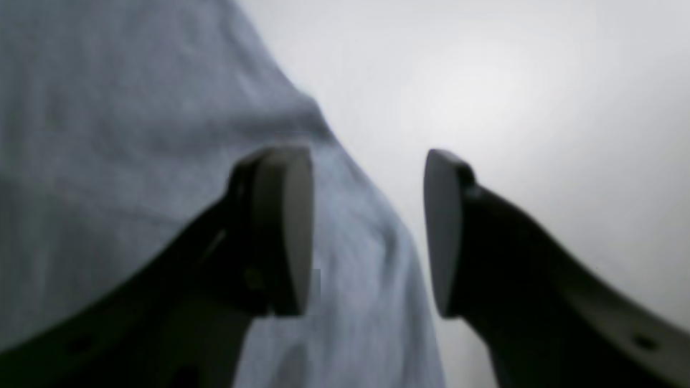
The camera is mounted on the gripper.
> The point at [651, 241] or the point at [133, 98]: which one is nearer the camera?
The point at [133, 98]
> In terms of distance to the camera, which is greater: the point at [518, 108] or the point at [374, 168]?
The point at [518, 108]
> Estimate the distance from the camera to the point at [591, 48]. Measure in centimeters.
32.3 cm
> Report the depth value at the point at [305, 381]. Measure in centimeters.
19.3 cm
> What's the distance from my viewpoint to the point at [264, 340]? Measure in centimeters.
19.0 cm
